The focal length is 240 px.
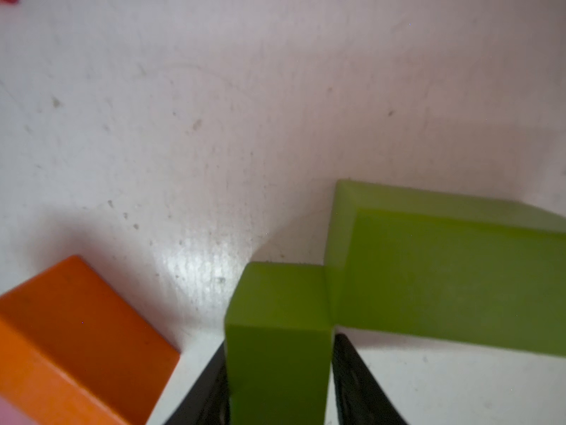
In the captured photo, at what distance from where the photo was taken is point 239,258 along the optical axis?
9.1 centimetres

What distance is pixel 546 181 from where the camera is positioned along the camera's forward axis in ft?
0.238

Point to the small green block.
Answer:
(277, 294)

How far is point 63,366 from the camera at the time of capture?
0.076 m

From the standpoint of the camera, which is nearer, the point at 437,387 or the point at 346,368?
the point at 346,368

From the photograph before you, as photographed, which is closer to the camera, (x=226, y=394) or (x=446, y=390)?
(x=226, y=394)

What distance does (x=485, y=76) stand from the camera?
0.216ft

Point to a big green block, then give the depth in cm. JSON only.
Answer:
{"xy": [475, 271], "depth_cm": 5.2}

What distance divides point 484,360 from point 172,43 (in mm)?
156

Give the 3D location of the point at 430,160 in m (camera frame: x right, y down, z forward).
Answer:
(0.047, -0.015, 0.074)

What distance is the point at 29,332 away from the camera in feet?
0.242

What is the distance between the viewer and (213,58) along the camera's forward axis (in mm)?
70

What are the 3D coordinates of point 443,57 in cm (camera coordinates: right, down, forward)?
(4.5, -4.0, 6.5)

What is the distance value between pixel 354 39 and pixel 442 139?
38mm

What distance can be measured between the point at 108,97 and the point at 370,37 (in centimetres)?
8.0

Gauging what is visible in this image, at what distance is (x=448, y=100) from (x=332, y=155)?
3.6cm

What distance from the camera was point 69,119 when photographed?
3.10 inches

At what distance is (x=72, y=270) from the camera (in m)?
0.090
